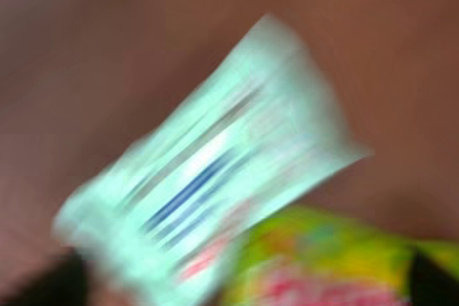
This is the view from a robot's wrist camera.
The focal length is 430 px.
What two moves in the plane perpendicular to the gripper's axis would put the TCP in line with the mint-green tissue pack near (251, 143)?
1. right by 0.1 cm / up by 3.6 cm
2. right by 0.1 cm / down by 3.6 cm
2
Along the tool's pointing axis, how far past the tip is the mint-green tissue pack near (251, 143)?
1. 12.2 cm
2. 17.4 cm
1
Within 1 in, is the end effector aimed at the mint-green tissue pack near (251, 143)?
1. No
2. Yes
1
